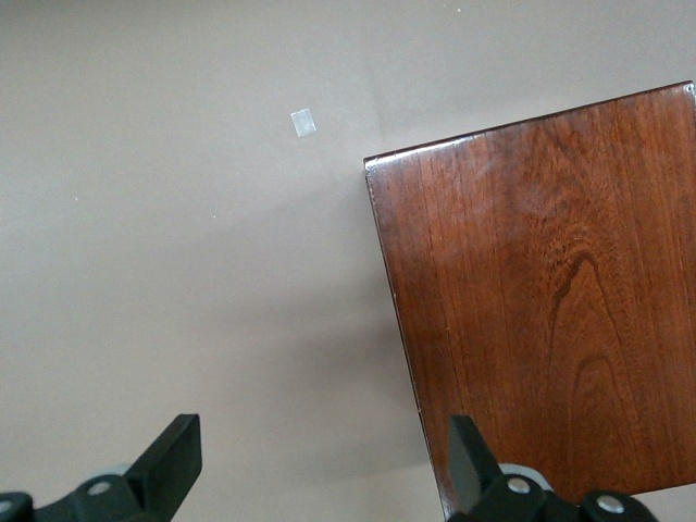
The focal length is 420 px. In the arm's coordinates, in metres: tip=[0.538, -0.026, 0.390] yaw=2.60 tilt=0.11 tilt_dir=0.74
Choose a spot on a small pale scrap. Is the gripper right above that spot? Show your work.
Small pale scrap: at (302, 120)
Where the gripper would land: (353, 254)
Offset right in the image ≈ -0.061 m
Offset up in the image ≈ 0.171 m
Image right, in the arm's axes = (cos(yaw), sin(yaw)) = (cos(2.60), sin(2.60)) = (-0.857, 0.516)
Image up, in the arm's axes = (-sin(yaw), cos(yaw)) = (-0.516, -0.857)
Move = offset right × image right + offset up × image up = -0.061 × (-0.857, 0.516) + 0.171 × (-0.516, -0.857) = (-0.036, -0.178) m
New position = tip + move = (0.538, -0.026) + (-0.036, -0.178) = (0.502, -0.204) m
Distance to move = √((-0.036)² + (-0.178)²) = 0.182 m
Lined up (within 0.02 m)? 0.182 ≥ 0.02, so no
